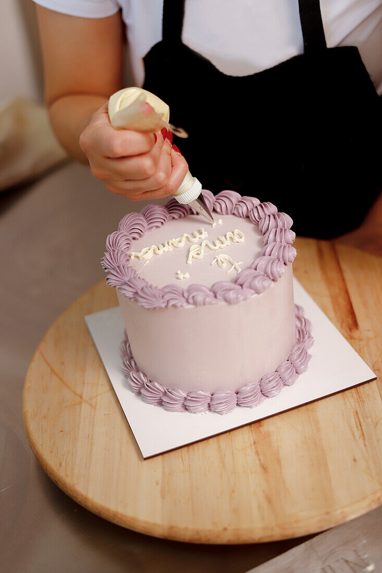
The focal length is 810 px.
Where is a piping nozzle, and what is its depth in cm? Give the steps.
Location: (193, 196)
Edges: (183, 179), (211, 223)
Size in pixels = √((211 − 183)² + (223 − 179)²) = 52 px
True size ≈ 4.3 cm
Depth = focal length × true size / size in pixels = 810 × 4.3 / 52 = 67.0 cm
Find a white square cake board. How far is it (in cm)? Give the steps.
Location: (195, 428)
Edges: (117, 396), (367, 366)
Size in pixels = √((367 − 117)² + (396 − 366)²) = 252 px
True size ≈ 21.3 cm
Depth = focal length × true size / size in pixels = 810 × 21.3 / 252 = 68.5 cm
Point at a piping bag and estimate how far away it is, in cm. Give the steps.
Location: (152, 124)
Edges: (123, 90), (212, 222)
Size in pixels = √((212 − 123)² + (222 − 90)²) = 159 px
True size ≈ 11.8 cm
Depth = focal length × true size / size in pixels = 810 × 11.8 / 159 = 60.1 cm
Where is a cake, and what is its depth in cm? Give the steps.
Location: (207, 303)
Edges: (186, 206), (231, 410)
Size in pixels = √((231 − 186)² + (410 − 206)²) = 209 px
True size ≈ 17.3 cm
Depth = focal length × true size / size in pixels = 810 × 17.3 / 209 = 67.0 cm
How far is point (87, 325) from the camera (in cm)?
78.7
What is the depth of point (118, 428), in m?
0.68
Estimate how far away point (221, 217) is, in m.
0.71
